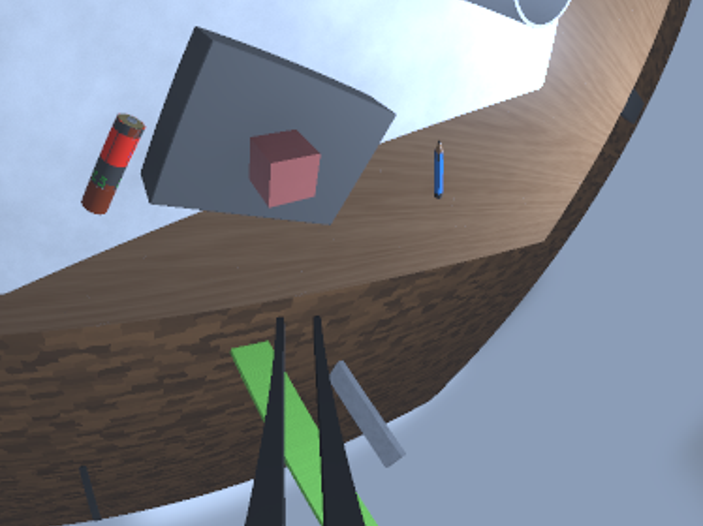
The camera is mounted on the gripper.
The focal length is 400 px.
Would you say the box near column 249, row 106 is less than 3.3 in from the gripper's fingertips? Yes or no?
no
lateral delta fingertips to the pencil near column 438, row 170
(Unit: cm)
16.7 cm right, more or less.
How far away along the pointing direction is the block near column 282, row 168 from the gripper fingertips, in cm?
11.6 cm ahead.
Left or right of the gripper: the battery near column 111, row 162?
Left, no doubt.
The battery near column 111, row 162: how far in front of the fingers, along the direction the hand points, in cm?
12.1 cm or so.
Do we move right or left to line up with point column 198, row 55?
I'd say left.
